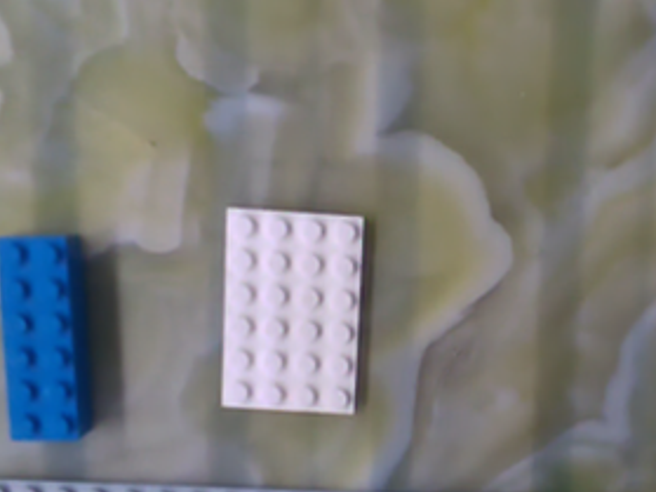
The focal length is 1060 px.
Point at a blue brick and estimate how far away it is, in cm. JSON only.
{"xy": [43, 293], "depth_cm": 24.3}
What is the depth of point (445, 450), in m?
0.26
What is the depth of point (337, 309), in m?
0.25
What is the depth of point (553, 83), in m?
0.25
